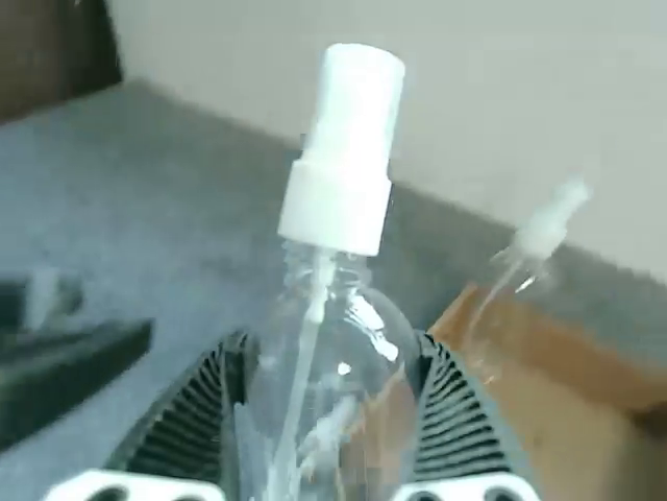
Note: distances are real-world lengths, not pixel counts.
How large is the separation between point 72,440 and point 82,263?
0.163 metres

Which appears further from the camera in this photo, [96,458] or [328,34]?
[328,34]

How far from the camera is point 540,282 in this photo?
27.3 centimetres

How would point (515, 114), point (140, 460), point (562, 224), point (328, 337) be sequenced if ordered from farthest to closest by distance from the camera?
point (515, 114) > point (562, 224) > point (328, 337) > point (140, 460)

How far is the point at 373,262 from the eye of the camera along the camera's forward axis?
407 mm

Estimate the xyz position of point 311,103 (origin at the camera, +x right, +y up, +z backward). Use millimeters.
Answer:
(-38, 160, -513)

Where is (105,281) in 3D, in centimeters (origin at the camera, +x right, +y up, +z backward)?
(-19.4, -2.4, -38.1)

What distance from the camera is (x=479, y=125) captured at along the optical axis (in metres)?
0.421

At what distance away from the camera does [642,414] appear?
297 millimetres

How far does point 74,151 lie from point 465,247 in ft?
1.435

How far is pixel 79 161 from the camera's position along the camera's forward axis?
512 mm

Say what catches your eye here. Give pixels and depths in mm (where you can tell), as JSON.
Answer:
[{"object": "cardboard box", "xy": [564, 365], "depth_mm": 318}, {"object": "clear bottle", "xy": [355, 313]}]

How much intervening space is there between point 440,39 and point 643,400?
12.09 inches

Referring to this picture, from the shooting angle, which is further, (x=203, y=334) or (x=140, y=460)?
(x=203, y=334)

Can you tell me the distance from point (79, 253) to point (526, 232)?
35.9 centimetres

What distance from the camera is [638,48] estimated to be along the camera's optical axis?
31.9 centimetres

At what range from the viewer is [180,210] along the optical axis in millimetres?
454

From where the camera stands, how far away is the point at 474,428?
0.089m
